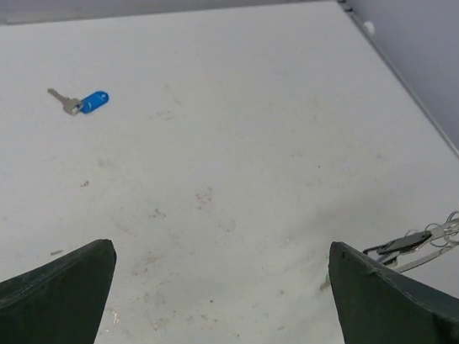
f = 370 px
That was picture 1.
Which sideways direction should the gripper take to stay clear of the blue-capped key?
right
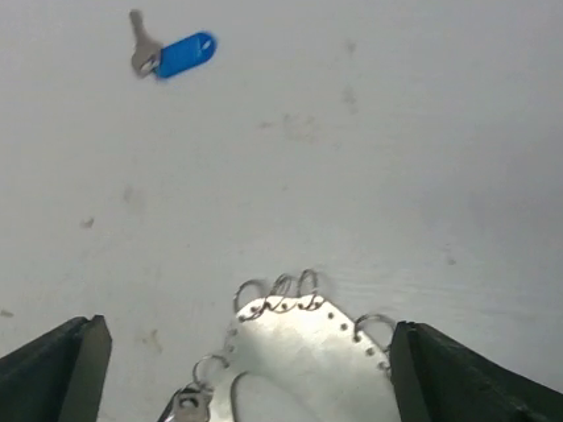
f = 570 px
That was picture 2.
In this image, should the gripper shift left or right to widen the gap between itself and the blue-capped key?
right
